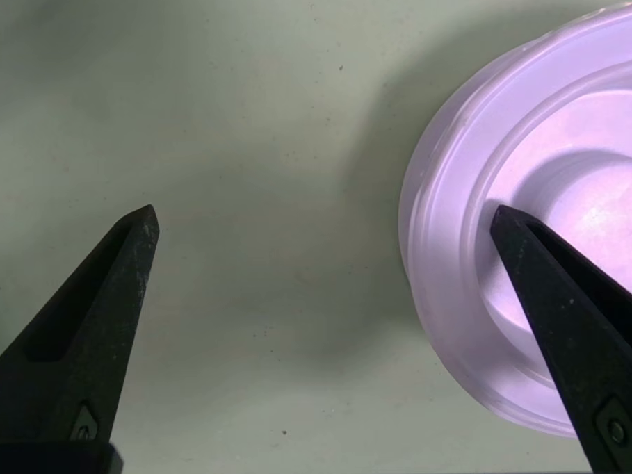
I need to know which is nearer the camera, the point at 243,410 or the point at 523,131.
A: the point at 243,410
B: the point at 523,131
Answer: B
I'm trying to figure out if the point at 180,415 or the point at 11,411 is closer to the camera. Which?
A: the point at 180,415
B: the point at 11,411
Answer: B
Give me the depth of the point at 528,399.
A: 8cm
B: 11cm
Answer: B
